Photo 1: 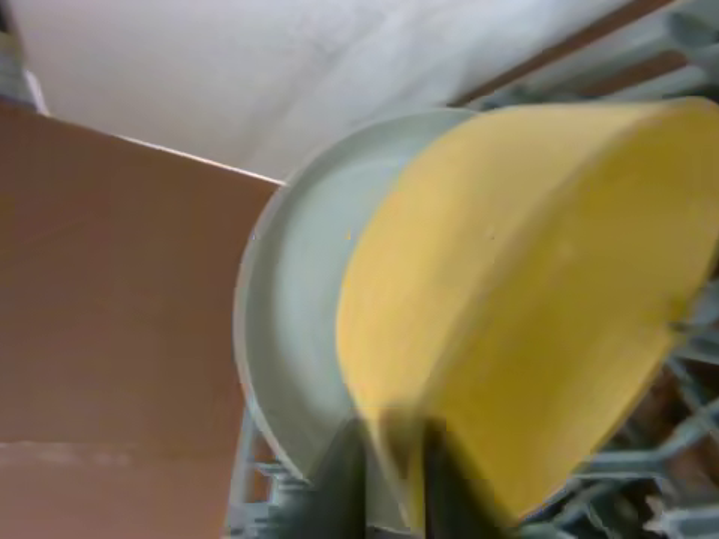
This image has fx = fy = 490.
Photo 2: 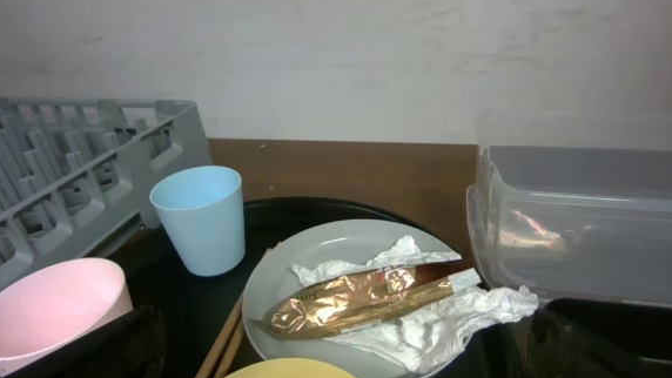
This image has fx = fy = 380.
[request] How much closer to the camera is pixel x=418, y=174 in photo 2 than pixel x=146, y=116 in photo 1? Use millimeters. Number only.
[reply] 86
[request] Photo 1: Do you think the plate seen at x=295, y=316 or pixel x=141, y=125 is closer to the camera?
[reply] plate seen at x=295, y=316
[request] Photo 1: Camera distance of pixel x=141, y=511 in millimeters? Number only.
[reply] 675
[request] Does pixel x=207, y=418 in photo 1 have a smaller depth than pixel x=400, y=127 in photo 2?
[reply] No.
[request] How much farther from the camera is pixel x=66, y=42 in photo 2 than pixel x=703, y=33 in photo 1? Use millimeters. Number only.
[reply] 473
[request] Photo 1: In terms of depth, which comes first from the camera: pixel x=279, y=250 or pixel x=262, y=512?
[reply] pixel x=279, y=250
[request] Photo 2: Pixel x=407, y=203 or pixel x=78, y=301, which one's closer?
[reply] pixel x=78, y=301
